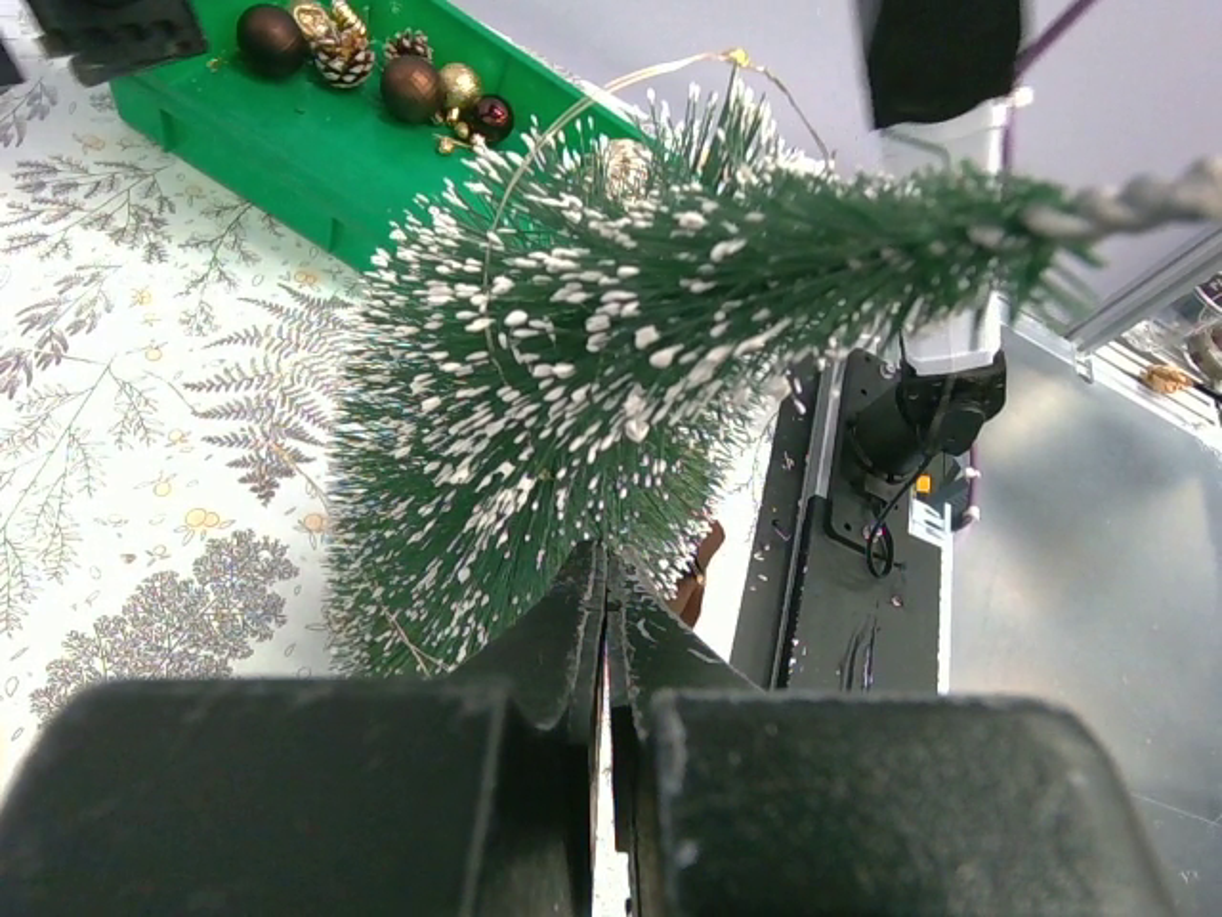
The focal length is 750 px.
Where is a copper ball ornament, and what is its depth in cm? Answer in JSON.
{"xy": [413, 90], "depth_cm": 56.3}
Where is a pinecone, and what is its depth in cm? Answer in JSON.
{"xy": [409, 42], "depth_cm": 58.3}
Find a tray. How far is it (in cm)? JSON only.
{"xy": [316, 153], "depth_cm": 54.6}
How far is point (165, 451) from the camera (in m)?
0.411
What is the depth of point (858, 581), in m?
0.546
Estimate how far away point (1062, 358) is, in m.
0.800
